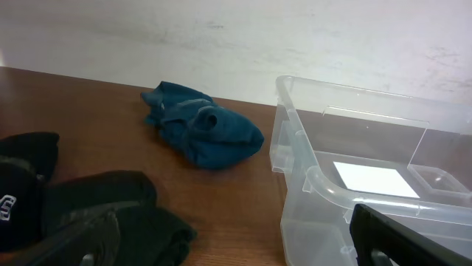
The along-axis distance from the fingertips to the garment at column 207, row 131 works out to 0.250m.
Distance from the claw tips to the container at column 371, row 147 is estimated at 0.440m.
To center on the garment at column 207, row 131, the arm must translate left.
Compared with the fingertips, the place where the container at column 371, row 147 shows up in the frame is higher.
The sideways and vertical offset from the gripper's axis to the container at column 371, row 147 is 0.255m right and 0.151m down.
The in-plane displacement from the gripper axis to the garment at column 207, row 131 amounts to 0.044m left and 0.083m down.
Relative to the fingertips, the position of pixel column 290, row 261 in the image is lower.
